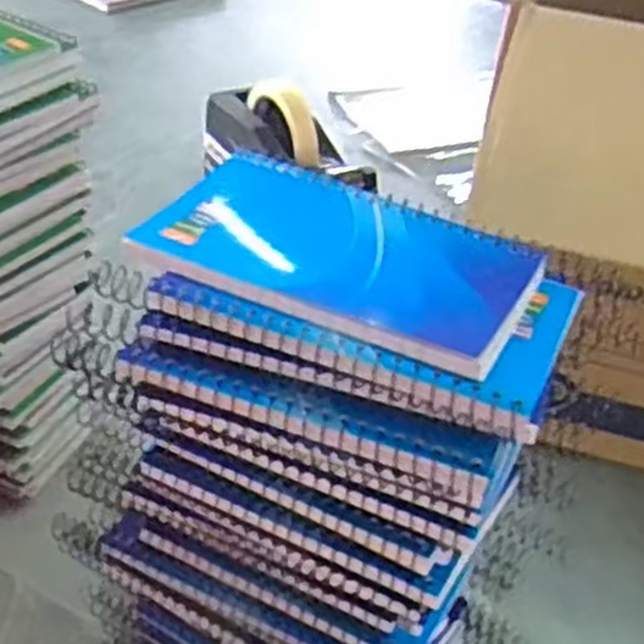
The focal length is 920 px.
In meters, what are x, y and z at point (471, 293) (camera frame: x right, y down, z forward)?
(0.050, -0.010, 0.312)

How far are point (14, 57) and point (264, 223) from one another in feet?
0.579

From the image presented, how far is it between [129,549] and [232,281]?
15.8 cm

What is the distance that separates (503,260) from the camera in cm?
33.3

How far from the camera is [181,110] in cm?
116.3

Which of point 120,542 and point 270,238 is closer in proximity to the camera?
point 270,238

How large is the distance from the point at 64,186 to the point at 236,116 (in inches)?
14.86

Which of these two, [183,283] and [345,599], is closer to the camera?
[183,283]

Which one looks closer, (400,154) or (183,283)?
(183,283)

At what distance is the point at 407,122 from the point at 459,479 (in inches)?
33.55

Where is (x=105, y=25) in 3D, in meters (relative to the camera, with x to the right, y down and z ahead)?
(-0.307, -0.421, 1.313)

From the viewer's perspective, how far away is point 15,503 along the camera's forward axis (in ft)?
1.824

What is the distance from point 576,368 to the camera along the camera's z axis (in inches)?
24.26

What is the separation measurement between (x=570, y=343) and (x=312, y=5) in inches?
36.79

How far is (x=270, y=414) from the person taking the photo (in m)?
0.299

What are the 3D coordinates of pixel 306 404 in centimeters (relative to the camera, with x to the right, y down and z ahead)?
(-0.5, 2.7, 30.2)

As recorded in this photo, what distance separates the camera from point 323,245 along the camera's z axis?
0.329m

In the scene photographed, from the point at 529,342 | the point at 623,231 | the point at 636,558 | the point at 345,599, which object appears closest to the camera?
the point at 529,342

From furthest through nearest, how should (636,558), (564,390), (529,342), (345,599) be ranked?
1. (564,390)
2. (636,558)
3. (345,599)
4. (529,342)

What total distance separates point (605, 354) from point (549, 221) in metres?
0.130

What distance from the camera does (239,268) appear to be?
31.3cm

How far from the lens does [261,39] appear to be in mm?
1301

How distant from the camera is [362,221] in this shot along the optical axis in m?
0.344
